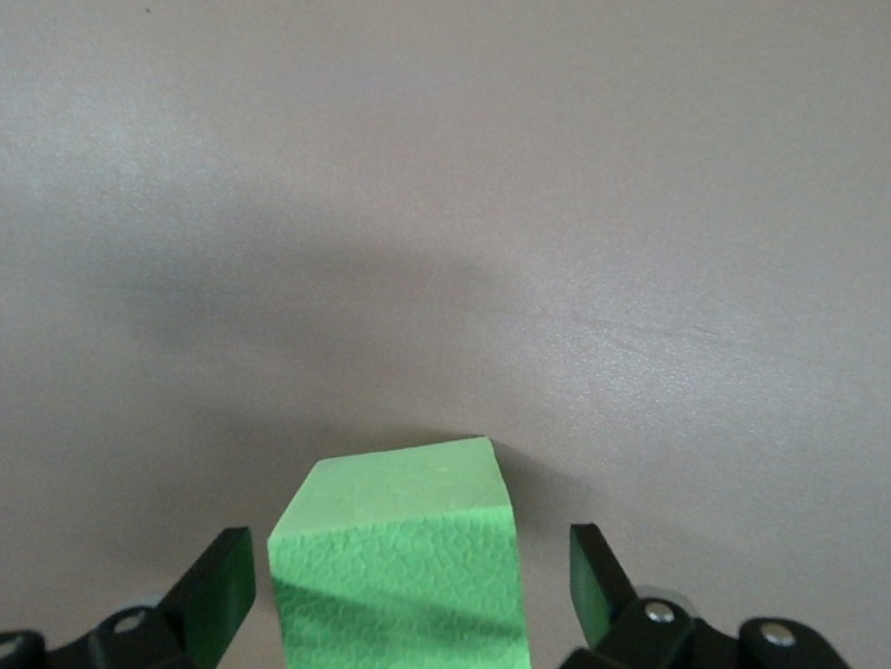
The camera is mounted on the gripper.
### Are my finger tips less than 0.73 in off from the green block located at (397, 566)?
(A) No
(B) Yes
(A) No

